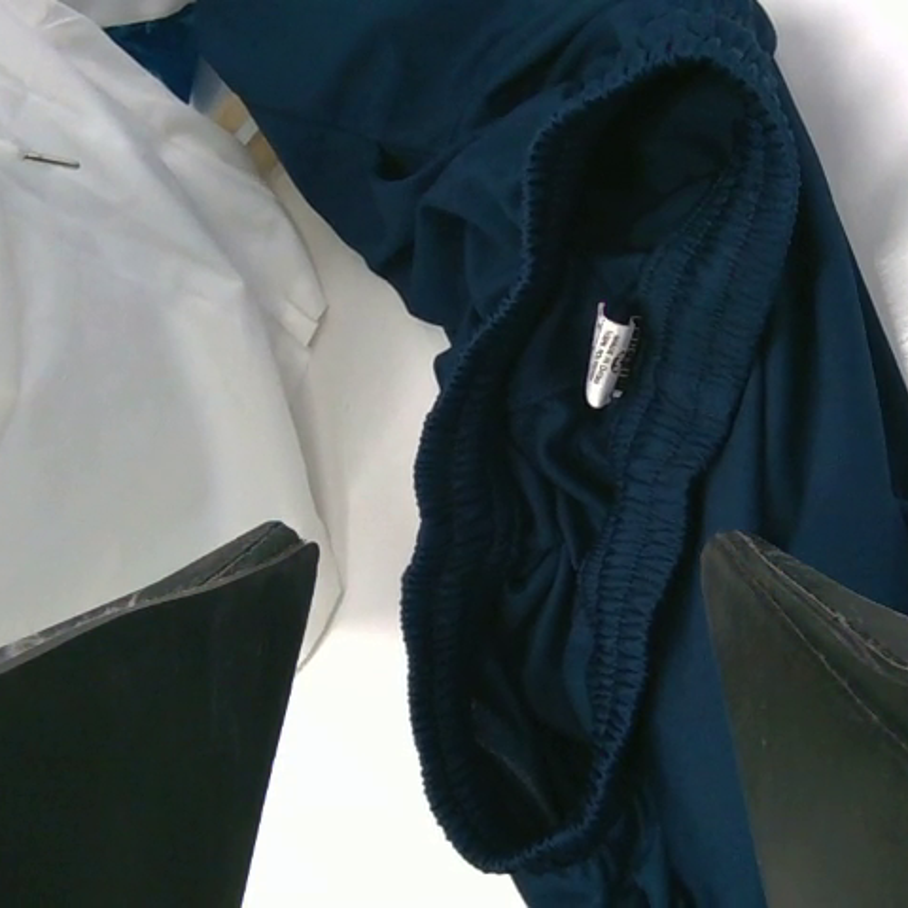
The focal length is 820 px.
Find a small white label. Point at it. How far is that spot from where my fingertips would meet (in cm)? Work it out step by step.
Where the fingertips would meet: pixel (503, 551), depth ~ 14.9 cm
Small white label: pixel (608, 352), depth ~ 27.3 cm
Forward = object depth - fingertip depth = 27.3 - 14.9 = 12.4 cm
Right of the fingertips ~ 3.3 cm
Down from the fingertips ~ -5.1 cm
Straight-line distance = sqrt(forward**2 + right**2 + down**2) = sqrt(12.4**2 + 3.3**2 + (-5.1)**2) = 13.8 cm
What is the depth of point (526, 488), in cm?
31.5
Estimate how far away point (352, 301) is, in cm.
41.5
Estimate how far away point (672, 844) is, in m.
0.27
